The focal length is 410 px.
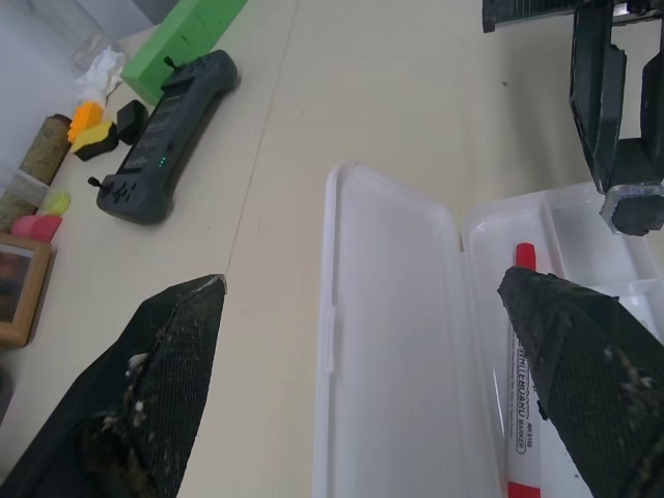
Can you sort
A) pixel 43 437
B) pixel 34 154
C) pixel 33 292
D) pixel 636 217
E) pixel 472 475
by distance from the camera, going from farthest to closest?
pixel 34 154
pixel 33 292
pixel 472 475
pixel 636 217
pixel 43 437

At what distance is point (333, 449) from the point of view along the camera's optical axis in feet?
0.510

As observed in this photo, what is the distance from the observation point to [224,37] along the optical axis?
55.2cm

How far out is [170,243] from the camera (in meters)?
0.401

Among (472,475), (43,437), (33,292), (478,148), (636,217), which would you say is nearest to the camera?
(43,437)

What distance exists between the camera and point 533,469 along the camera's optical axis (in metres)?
0.185

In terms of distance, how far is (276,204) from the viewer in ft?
1.155

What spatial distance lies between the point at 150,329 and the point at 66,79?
76.6cm

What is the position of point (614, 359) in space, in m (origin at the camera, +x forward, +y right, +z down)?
(0.063, 0.044, 0.017)

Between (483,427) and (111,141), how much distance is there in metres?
0.562

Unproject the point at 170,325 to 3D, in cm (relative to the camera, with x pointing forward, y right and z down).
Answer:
(7.0, -2.8, 1.3)

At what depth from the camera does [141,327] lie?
2.73 inches

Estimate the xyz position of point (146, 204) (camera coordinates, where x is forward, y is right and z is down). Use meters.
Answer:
(0.396, -0.179, -0.045)

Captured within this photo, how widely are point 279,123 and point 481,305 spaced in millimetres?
270

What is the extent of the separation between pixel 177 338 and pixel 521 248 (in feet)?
0.685

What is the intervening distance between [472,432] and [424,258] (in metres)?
0.092

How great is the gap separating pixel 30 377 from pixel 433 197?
17.27 inches

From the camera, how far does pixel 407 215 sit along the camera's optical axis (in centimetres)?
23.4

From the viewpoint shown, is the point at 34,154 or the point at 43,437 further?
the point at 34,154

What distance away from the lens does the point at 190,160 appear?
450 mm

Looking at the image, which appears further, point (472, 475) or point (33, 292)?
point (33, 292)

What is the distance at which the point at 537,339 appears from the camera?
8.5 centimetres
